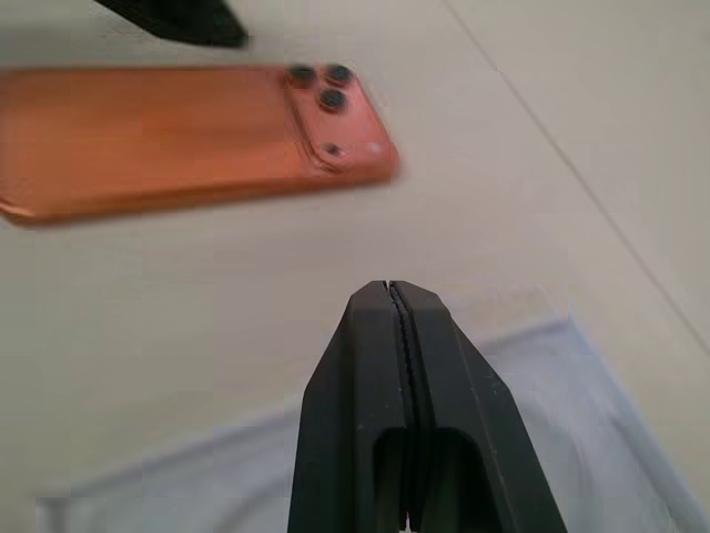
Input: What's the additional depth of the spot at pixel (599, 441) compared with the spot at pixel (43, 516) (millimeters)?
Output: 47
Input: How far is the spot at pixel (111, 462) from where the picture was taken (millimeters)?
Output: 126
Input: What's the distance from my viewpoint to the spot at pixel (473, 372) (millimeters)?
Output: 69
